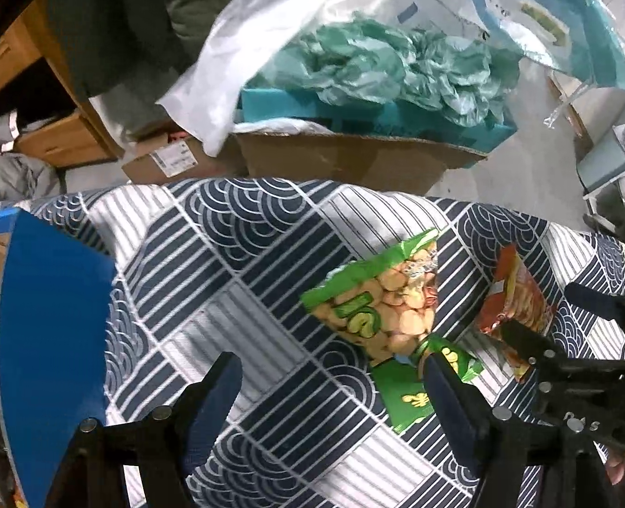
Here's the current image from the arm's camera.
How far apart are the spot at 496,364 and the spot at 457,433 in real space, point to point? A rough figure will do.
around 17 cm
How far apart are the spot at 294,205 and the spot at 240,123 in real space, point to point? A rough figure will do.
around 16 cm
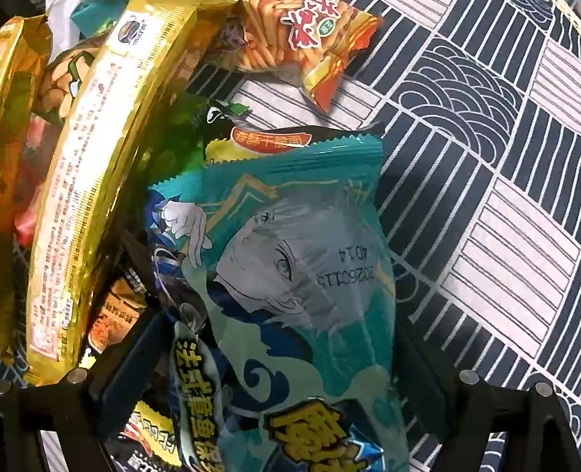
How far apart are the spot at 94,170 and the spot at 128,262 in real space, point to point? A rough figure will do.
around 4 cm
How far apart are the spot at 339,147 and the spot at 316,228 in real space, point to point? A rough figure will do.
around 3 cm
